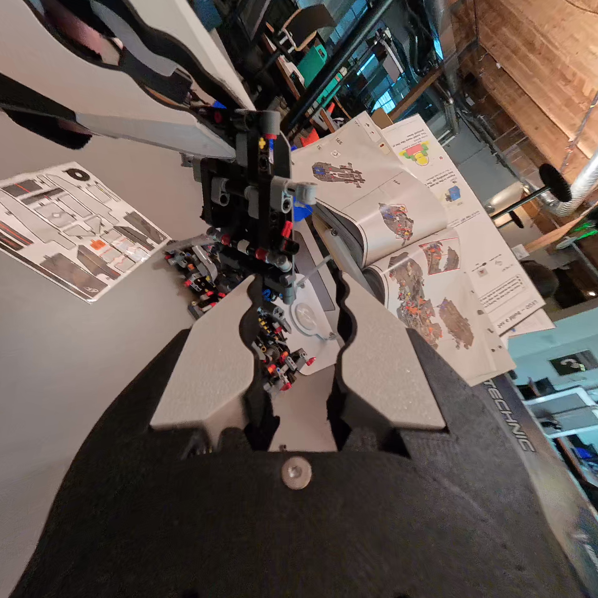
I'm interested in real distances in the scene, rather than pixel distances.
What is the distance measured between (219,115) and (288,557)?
6.14 inches

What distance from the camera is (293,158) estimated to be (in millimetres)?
435

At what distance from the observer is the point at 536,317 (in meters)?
0.524

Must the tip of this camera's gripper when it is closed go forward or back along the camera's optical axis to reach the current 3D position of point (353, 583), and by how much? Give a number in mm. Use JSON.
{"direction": "back", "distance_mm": 115}

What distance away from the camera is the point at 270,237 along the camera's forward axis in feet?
0.449

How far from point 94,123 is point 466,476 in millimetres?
165

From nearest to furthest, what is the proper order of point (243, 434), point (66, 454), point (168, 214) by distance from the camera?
point (243, 434) < point (66, 454) < point (168, 214)

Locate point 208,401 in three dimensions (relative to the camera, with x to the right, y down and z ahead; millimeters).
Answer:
(-24, 27, 66)

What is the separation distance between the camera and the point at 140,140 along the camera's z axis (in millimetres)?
112

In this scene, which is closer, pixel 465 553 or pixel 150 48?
pixel 465 553

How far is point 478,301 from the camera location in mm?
440

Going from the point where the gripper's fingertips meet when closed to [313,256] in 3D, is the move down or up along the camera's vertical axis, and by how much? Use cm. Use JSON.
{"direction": "up", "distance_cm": 10.7}

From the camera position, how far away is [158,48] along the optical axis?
4.15 inches

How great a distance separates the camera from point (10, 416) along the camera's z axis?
0.659 feet

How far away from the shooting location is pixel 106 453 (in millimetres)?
55

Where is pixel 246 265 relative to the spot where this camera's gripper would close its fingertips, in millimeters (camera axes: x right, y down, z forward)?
(-35, -8, 16)

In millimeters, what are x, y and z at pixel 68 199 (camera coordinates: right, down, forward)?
(-286, -123, 311)

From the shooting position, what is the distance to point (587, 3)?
2.882m

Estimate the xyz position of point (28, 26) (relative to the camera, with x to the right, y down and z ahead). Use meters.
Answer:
(-0.091, -0.091, 0.084)

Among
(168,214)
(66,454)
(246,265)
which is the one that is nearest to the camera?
(246,265)

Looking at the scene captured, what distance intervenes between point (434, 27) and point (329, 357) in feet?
23.279

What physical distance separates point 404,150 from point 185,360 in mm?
554

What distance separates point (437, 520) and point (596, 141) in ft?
20.574

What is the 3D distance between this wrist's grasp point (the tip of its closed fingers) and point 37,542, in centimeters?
27.2

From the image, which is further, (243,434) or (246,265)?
(246,265)

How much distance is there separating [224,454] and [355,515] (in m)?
0.027

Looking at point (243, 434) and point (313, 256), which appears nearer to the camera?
point (243, 434)
